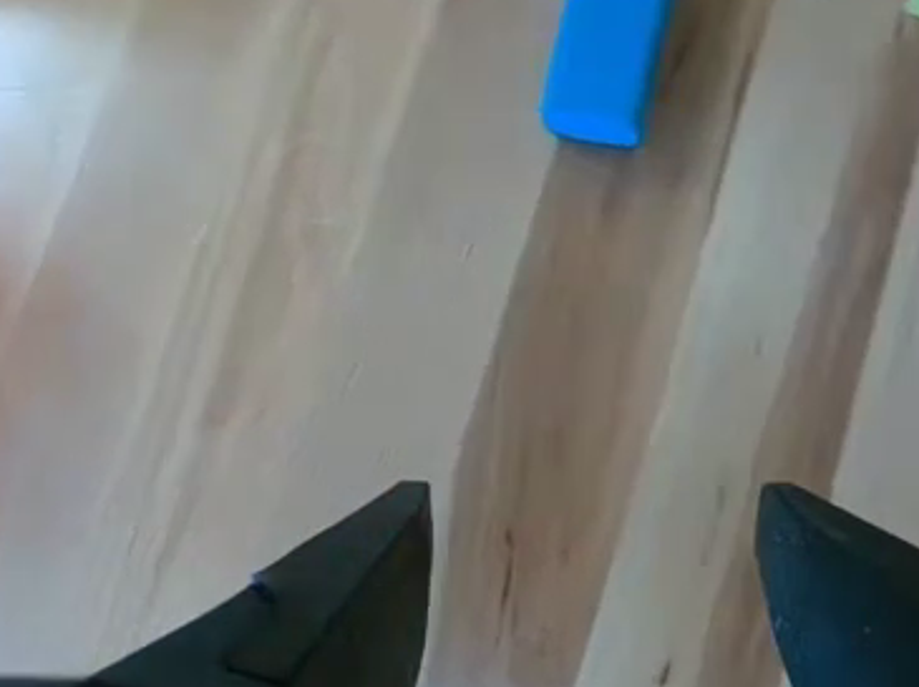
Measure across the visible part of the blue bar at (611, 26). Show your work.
Physical size ≈ 2.6 cm
Opposite edges: (562, 16), (664, 38)
Size in pixels = sqrt((664 - 562)^2 + (38 - 16)^2) = 104 px
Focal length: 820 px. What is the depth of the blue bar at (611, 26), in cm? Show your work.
Depth = focal length * physical size / size in pixels = 820 * 2.6 / 104 = 20.5 cm
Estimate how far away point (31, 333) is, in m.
0.232
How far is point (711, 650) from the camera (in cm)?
19.3
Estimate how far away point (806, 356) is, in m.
0.198
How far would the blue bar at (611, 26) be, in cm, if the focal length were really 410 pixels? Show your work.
Depth = focal length * physical size / size in pixels = 410 * 2.6 / 104 = 10.2 cm
